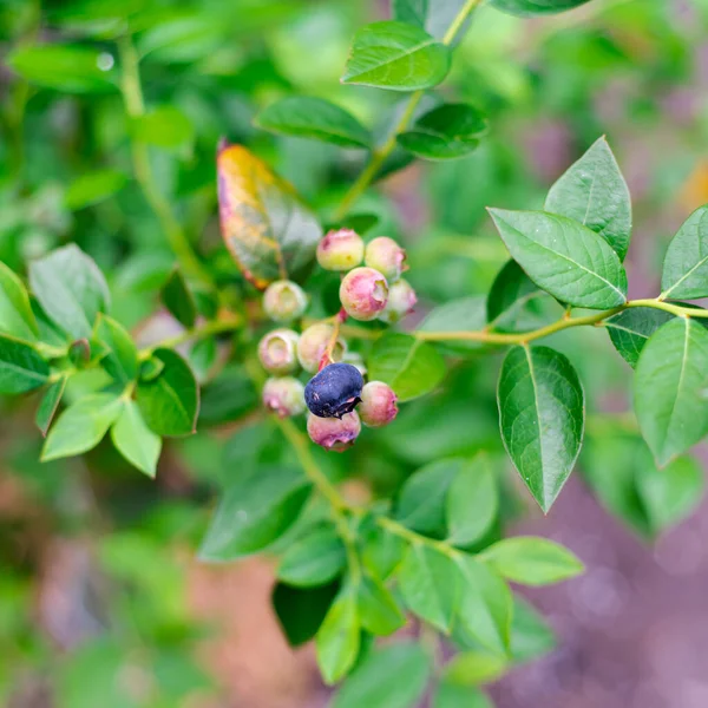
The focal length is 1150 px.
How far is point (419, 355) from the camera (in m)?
0.267
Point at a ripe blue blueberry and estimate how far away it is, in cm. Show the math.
Pixel: (334, 391)
Edge pixels: (309, 408), (359, 372)
Span in the image = √((359 - 309)² + (408 - 372)²) = 62 px
Physical span ≈ 1.3 cm
Depth = focal length · physical span / span in the image = 1150 · 1.3 / 62 = 24.1 cm
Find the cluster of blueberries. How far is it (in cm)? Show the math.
Pixel: (327, 347)
Edge pixels: (310, 437), (360, 236)
Span in the image = √((360 - 310)² + (437 - 236)²) = 207 px
Physical span ≈ 4.6 cm
Depth = focal length · physical span / span in the image = 1150 · 4.6 / 207 = 25.6 cm
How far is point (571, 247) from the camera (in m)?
0.234
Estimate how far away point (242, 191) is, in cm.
28.0
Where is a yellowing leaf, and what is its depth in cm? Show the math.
Pixel: (263, 218)
Edge pixels: (227, 145), (292, 277)
Span in the image = √((292 - 227)² + (277 - 145)²) = 147 px
Physical span ≈ 3.6 cm
Depth = focal length · physical span / span in the image = 1150 · 3.6 / 147 = 28.2 cm
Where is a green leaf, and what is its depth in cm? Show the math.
Pixel: (541, 418)
Edge pixels: (535, 347), (546, 512)
Span in the image = √((546 - 535)² + (512 - 347)²) = 165 px
Physical span ≈ 3.4 cm
Depth = focal length · physical span / span in the image = 1150 · 3.4 / 165 = 23.7 cm
